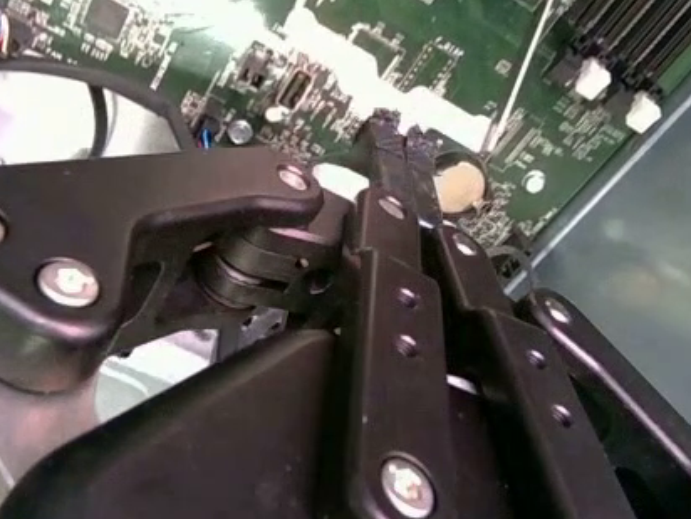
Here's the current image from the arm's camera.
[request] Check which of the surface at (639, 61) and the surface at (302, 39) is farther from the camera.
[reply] The surface at (639, 61).
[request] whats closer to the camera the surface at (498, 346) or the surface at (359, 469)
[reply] The surface at (359, 469).
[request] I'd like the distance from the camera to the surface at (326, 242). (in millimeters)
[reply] ~113 mm.
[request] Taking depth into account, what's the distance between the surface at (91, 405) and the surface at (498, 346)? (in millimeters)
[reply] ~54 mm.
